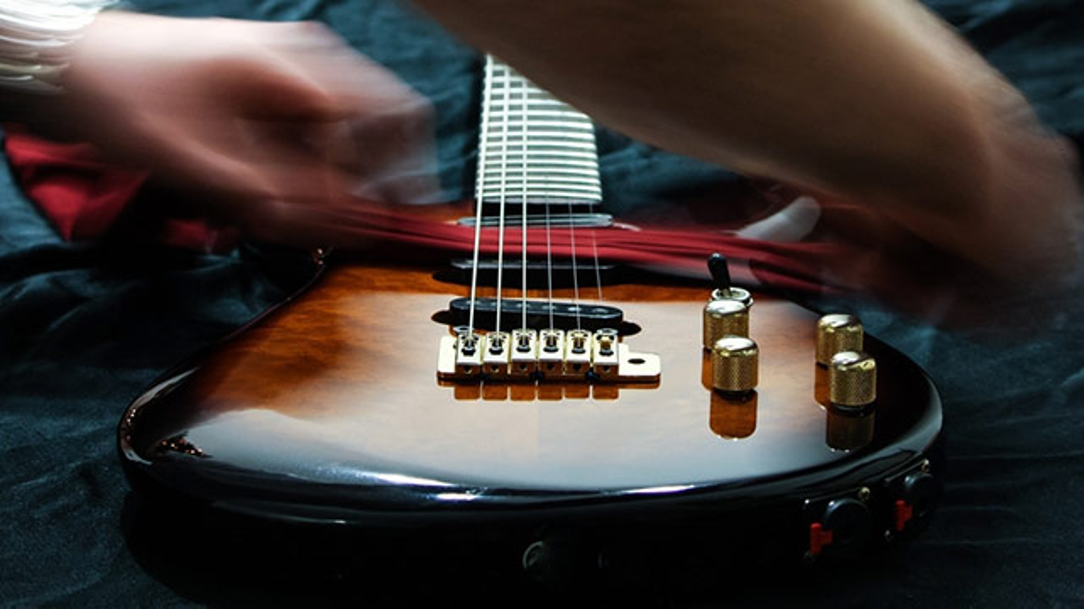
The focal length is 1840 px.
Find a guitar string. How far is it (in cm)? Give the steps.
Location: (481, 195)
Edges: (470, 334), (491, 56)
Size in the image = sqrt((491 - 470)^2 + (334 - 56)^2) = 279 px
Real size ≈ 12.9 cm
Distance from the camera = focal length * real size / size in the image = 1840 * 12.9 / 279 = 85.1 cm
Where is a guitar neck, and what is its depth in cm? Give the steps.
Location: (533, 146)
Edges: (486, 60), (574, 203)
Size in the image = sqrt((574 - 486)^2 + (203 - 60)^2) = 168 px
Real size ≈ 8.7 cm
Distance from the camera = focal length * real size / size in the image = 1840 * 8.7 / 168 = 95.3 cm
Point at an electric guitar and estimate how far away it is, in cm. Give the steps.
Location: (538, 391)
Edges: (146, 391), (937, 418)
Size in the image = sqrt((937 - 146)^2 + (418 - 391)^2) = 791 px
Real size ≈ 28.4 cm
Distance from the camera = focal length * real size / size in the image = 1840 * 28.4 / 791 = 66.1 cm
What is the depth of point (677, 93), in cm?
52.3
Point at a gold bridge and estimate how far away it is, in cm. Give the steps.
Location: (543, 357)
Edges: (438, 356), (660, 361)
Size in the image = sqrt((660 - 438)^2 + (361 - 356)^2) = 222 px
Real size ≈ 8.3 cm
Distance from the camera = focal length * real size / size in the image = 1840 * 8.3 / 222 = 68.8 cm
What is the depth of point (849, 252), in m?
0.836
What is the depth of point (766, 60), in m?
0.520
